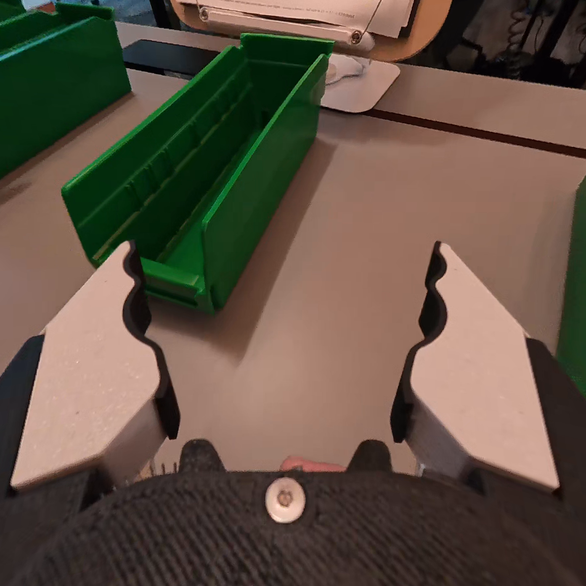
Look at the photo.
Point (335,255) appears at a camera distance of twelve inches.
The straight-line distance between the bin at (196,166) and the grey table at (384,253) is eight inches.
Point (107,343) and point (464,322) are three inches apart.
Between the grey table at (384,253) and point (35,187), the object deeper in the scene is point (35,187).
Of point (465,301) and the bin at (196,166), the more distant from the viewpoint is the bin at (196,166).
Measured from the camera, point (490,10) is ninety-five inches away.
In this image, the depth of point (354,413) is roughly nine inches.
Looking through the camera, point (464,322) is about three inches away.
